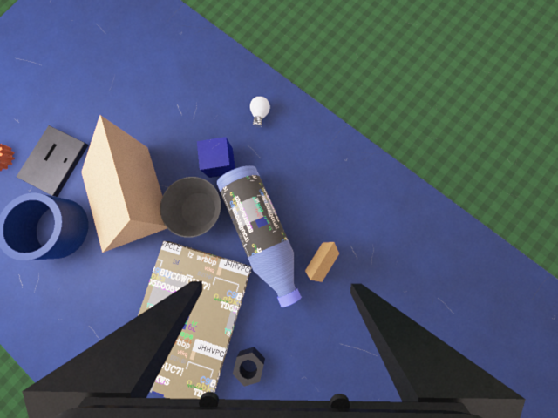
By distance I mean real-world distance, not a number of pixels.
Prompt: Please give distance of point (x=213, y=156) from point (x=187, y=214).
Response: ~10 cm

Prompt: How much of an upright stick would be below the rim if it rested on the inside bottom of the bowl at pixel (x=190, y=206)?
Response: ~3 cm

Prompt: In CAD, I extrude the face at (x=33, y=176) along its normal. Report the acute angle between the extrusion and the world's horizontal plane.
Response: ~90 degrees

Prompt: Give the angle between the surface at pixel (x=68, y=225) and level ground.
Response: ~90 degrees

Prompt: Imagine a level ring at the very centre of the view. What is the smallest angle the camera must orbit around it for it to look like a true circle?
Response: ~9 degrees

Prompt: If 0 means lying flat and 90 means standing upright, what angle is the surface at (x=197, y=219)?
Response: ~0 degrees

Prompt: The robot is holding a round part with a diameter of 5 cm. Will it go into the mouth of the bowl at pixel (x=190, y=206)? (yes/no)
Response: yes

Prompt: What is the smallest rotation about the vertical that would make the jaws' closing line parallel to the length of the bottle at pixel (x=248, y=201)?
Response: ~65 degrees

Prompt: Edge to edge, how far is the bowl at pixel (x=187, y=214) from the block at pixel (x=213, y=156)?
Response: ~1 cm

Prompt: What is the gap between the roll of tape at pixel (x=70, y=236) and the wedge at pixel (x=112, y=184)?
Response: ~1 cm

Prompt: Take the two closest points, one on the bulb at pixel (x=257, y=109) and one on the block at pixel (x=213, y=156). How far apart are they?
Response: ~5 cm

